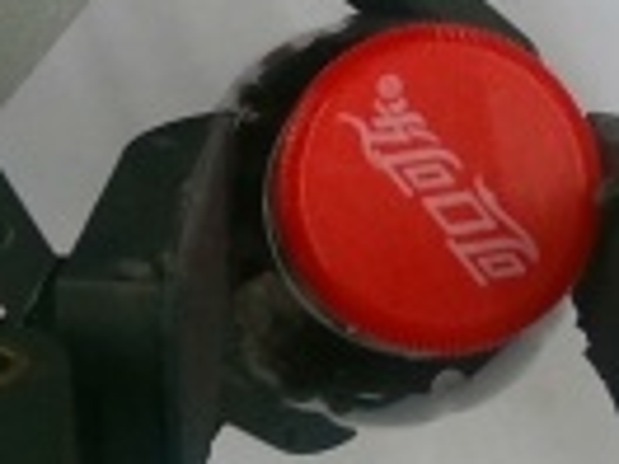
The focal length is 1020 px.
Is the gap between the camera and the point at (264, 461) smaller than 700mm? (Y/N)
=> Y
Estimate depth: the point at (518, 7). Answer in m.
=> 0.286m
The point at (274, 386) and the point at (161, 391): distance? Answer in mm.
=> 65mm
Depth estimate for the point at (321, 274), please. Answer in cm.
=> 11.2cm
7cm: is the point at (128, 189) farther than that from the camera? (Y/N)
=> Y
